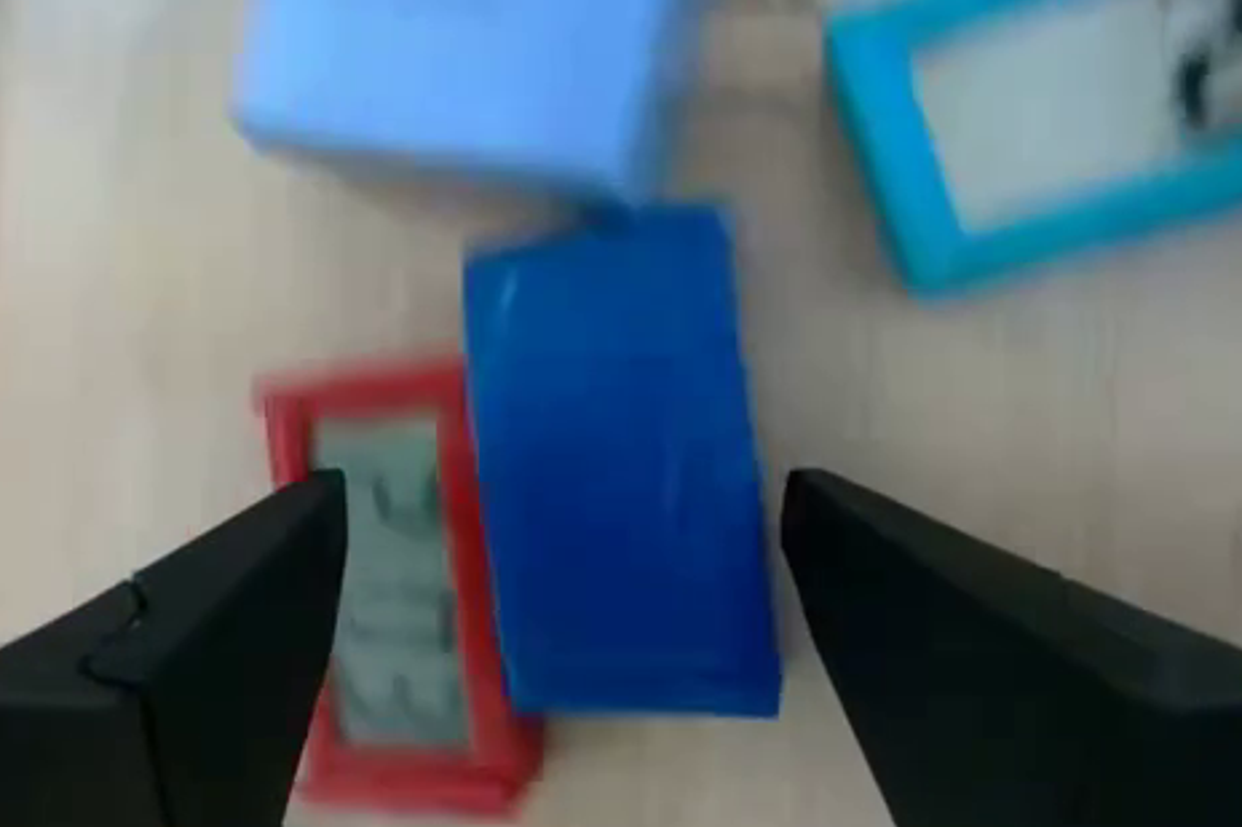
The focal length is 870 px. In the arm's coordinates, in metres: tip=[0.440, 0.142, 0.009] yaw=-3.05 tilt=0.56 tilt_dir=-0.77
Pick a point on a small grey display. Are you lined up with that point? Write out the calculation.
Small grey display: at (397, 675)
Spot straight below the gripper: (589, 502)
Error right in the image ≈ -0.031 m
Error up in the image ≈ -0.027 m
Image right, in the arm's axes = (cos(yaw), sin(yaw)) = (cos(-3.05), sin(-3.05)) = (-0.996, -0.091)
Image up, in the arm's axes = (-sin(yaw), cos(yaw)) = (0.091, -0.996)
Move = error right × image right + error up × image up = -0.031 × (-0.996, -0.091) + (-0.027) × (0.091, -0.996) = (0.028, 0.030) m
Goal = tip + move = (0.440, 0.142) + (0.028, 0.030) = (0.468, 0.172) m
Length of the move = √(0.028² + 0.030²) = 0.041 m
Lined up (within 0.02 m)? 0.041 ≥ 0.02, so no
